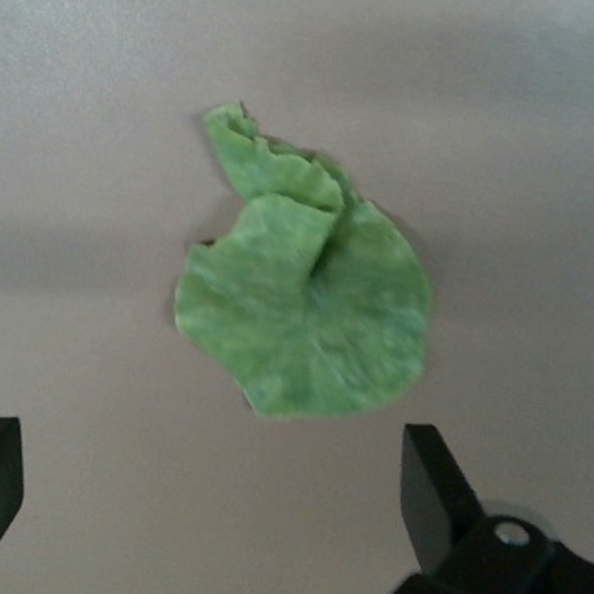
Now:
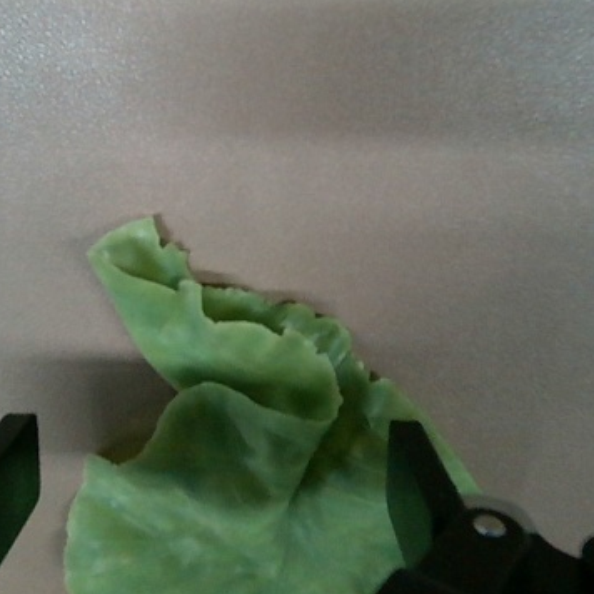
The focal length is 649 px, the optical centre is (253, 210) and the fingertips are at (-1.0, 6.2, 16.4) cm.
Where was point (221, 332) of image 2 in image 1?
[278, 162]
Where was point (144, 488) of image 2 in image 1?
[225, 263]
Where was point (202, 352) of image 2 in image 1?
[266, 178]
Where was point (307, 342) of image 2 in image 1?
[326, 173]
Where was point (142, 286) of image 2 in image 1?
[233, 138]
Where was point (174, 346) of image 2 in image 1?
[248, 176]
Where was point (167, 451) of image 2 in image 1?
[241, 236]
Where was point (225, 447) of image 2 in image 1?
[277, 232]
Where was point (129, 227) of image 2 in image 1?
[225, 107]
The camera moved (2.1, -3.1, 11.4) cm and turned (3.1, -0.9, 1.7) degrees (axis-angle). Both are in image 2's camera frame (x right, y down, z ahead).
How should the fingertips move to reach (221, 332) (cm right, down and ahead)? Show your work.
In image 1: (278, 162)
Lens distortion: small
Without the rotation = (278, 162) rotated by (-3.1, 0.9, -1.7) degrees = (287, 196)
Disparity in y = 196 - 332 = -136 px
Pixels from centre = 196 - 210 = -14 px
Depth = (focal length × move down - pixels from centre × move ahead) / disparity = (649 × (-3.1) - (-14) × 11.4) / (-136) = (-2011.9 - (-159.6)) / (-136) = -1852.3 / (-136) = 13.6 cm
Right of the camera = (x - centre x) × depth / focal length = (221 - 253) × 13.6 / 649 = -0.7 cm
Down from the camera = (y - centre y) × depth / focal length = (332 - 210) × 13.6 / 649 = 2.6 cm
Offset = (right, down, depth) - fingertips = (-0.7, 2.6, 13.6) - (-1.0, 6.2, 16.4) = (0.3, -3.6, -2.8) cm
Between the fingers? no
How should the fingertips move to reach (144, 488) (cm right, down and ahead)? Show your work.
In image 1: (225, 263)
Lens distortion: small
Without the rotation = (225, 263) rotated by (-3.1, 0.9, -1.7) degrees = (237, 299)
Disparity in y = 299 - 488 = -189 px
Pixels from centre = 299 - 210 = 89 px
Depth = (focal length × move down - pixels from centre × move ahead) / disparity = (649 × (-3.1) - 89 × 11.4) / (-189) = (-2011.9 - 1014.6) / (-189) = -3026.5 / (-189) = 16.0 cm
Right of the camera = (x - centre x) × depth / focal length = (144 - 253) × 16.0 / 649 = -2.7 cm
Down from the camera = (y - centre y) × depth / focal length = (488 - 210) × 16.0 / 649 = 6.9 cm
Offset = (right, down, depth) - fingertips = (-2.7, 6.9, 16.0) - (-1.0, 6.2, 16.4) = (-1.7, 0.7, -0.4) cm
Between the fingers? yes
